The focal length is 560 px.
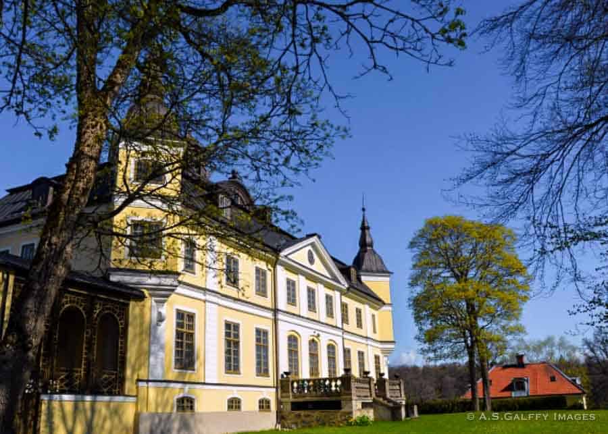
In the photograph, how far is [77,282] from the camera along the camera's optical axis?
14.1 m

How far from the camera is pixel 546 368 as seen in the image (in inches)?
1838

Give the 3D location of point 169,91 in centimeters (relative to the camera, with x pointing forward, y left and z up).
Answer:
(761, 184, 172)

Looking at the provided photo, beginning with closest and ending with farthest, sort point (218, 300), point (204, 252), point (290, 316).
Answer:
point (204, 252) → point (218, 300) → point (290, 316)

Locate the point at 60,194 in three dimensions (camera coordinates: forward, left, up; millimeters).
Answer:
(6887, 3008, 284)

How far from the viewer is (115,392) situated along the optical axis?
49.9ft

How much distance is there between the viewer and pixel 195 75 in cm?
754

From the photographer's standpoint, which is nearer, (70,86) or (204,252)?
(70,86)

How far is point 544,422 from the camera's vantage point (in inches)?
666

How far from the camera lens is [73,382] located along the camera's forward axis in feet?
47.5

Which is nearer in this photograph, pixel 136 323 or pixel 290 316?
pixel 136 323

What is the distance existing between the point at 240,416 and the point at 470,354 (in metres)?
14.0

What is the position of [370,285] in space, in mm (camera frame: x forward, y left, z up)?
(37875, -4519, -4634)

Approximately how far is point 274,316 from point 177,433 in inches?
319

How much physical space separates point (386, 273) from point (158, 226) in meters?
29.8

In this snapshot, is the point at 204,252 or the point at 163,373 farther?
the point at 163,373

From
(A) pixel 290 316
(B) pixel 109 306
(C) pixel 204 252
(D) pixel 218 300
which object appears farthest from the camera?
(A) pixel 290 316

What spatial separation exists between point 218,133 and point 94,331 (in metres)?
9.14

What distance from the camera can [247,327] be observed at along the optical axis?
21.9 meters

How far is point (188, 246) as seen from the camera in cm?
899

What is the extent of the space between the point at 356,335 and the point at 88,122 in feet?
89.2

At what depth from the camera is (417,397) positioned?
69.3m

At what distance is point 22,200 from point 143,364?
895 centimetres
